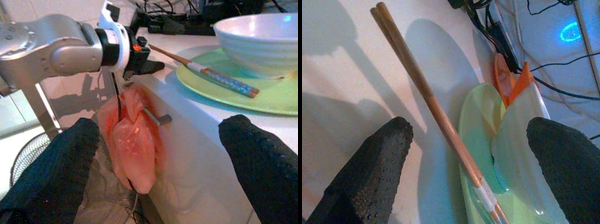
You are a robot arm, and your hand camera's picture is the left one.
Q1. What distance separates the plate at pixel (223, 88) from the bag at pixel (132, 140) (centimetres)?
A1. 22.6 cm

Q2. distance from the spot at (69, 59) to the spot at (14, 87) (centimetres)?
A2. 6.7 cm

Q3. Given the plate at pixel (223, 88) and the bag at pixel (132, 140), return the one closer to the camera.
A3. The plate

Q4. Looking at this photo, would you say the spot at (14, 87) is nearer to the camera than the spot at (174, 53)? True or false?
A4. True

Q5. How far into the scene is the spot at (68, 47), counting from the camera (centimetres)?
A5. 20.6 cm

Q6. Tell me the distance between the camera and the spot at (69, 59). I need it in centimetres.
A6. 21.4 cm

